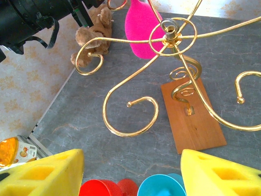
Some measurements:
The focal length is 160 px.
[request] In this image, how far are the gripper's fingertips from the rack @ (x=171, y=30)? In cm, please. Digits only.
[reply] 15.5
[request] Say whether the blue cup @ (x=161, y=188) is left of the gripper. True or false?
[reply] false
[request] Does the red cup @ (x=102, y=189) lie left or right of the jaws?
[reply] left
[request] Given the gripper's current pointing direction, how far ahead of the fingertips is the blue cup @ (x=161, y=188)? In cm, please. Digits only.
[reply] 15.3
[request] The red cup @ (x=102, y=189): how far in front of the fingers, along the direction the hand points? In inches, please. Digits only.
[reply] 6.3
